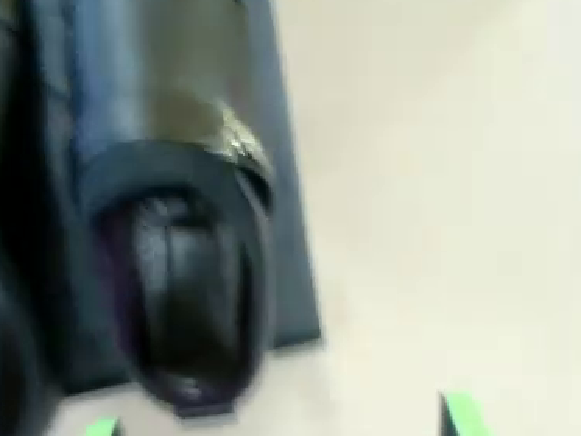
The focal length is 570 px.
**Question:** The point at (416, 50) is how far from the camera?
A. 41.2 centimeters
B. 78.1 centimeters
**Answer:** A. 41.2 centimeters

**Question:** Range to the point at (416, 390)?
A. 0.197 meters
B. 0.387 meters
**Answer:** B. 0.387 meters

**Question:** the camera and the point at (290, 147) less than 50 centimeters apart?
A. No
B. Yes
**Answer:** B. Yes

